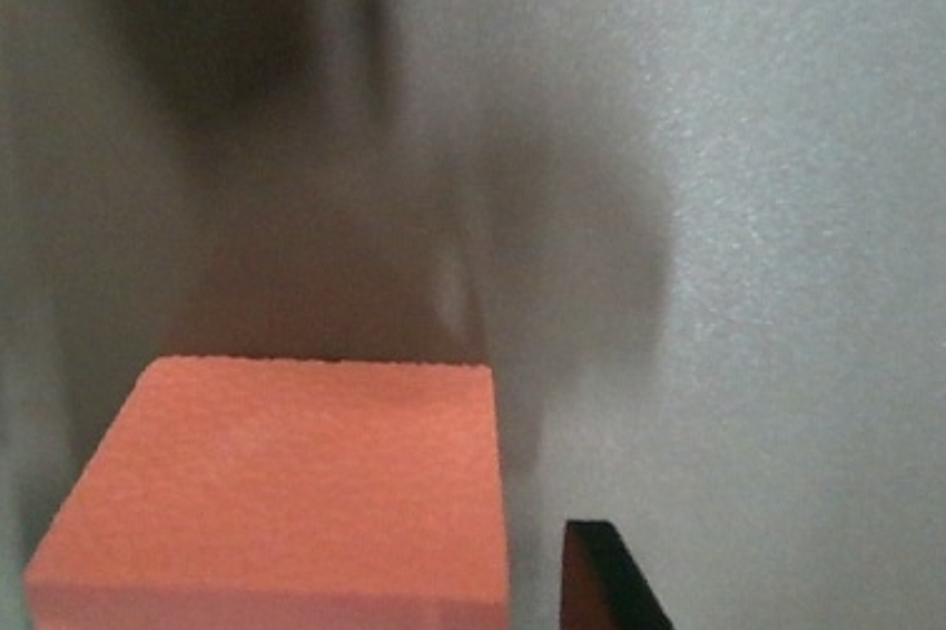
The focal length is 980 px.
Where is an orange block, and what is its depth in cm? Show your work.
Pixel: (267, 581)
Endpoints: (28, 576), (505, 576)
Size in the image = 505 - 28 = 477 px
Actual size ≈ 5.5 cm
Distance = focal length * actual size / size in the image = 980 * 5.5 / 477 = 11.3 cm
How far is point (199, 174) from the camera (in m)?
0.155
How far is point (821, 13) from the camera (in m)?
0.138
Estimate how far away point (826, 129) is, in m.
0.143
